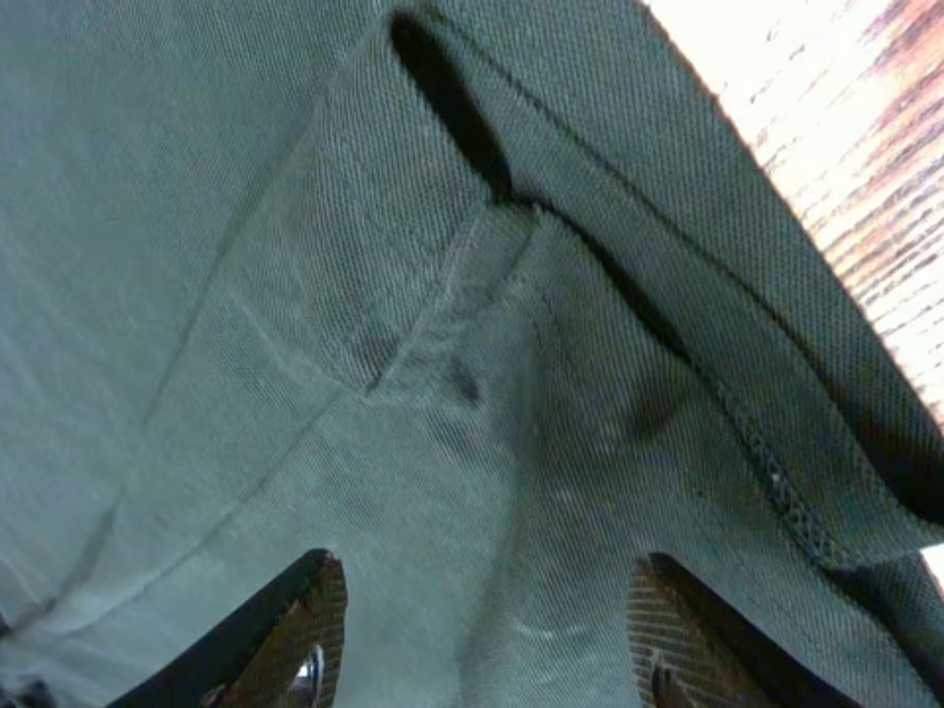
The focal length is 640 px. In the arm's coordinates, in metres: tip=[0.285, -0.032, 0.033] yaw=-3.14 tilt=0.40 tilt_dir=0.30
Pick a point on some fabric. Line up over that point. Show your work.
Fabric: at (347, 278)
Spot straight below the gripper: (557, 436)
Error right in the picture: about -0.045 m
Error up in the picture: about 0.027 m
Picture right, in the arm's axes = (cos(yaw), sin(yaw)) = (cos(-3.14), sin(-3.14)) = (-1.000, -0.002)
Picture up, in the arm's axes = (-sin(yaw), cos(yaw)) = (0.002, -1.000)
Move = error right * picture right + error up * picture up = -0.045 * (-1.000, -0.002) + 0.027 * (0.002, -1.000) = (0.045, -0.027) m
Target = tip + move = (0.285, -0.032) + (0.045, -0.027) = (0.330, -0.059) m
Length of the move = sqrt(0.045^2 + (-0.027)^2) = 0.052 m
Already lined up (within 0.02 m)? 0.052 >= 0.02, so no
